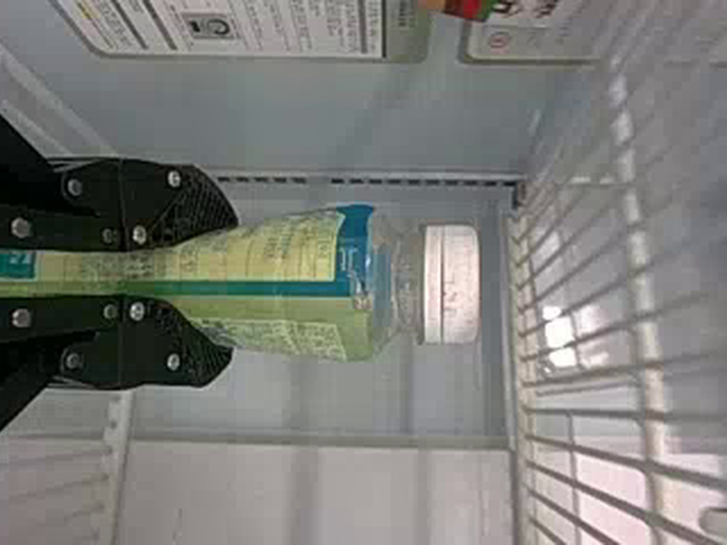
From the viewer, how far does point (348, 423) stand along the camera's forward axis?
359mm

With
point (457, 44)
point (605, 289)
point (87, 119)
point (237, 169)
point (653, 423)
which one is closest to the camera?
point (653, 423)

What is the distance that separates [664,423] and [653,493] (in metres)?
0.024

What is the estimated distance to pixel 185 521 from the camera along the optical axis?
0.333 meters

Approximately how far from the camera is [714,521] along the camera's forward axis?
0.995 feet

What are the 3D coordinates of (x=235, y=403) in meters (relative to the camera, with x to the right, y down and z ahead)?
(-0.093, 0.096, 0.366)

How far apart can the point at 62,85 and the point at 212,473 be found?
0.836 feet

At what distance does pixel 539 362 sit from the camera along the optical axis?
0.306 m

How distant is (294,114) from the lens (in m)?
0.292

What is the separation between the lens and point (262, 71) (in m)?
0.255

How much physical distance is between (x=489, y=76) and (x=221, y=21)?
0.130 metres

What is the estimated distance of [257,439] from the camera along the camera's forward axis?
0.356 meters

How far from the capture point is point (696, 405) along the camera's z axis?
33.8 centimetres

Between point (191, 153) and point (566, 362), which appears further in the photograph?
point (191, 153)

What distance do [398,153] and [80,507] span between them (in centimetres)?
30.5

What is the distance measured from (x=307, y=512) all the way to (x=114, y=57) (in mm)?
291

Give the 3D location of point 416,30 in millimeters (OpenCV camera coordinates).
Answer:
(24, -109, 220)

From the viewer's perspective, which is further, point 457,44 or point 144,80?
point 144,80

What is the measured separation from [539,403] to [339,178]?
0.206m

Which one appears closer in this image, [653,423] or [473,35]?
[653,423]

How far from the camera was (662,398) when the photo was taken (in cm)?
16.7

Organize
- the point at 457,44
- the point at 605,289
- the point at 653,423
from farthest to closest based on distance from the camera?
the point at 457,44 → the point at 605,289 → the point at 653,423

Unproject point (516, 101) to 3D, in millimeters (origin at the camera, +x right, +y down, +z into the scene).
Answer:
(84, -94, 266)
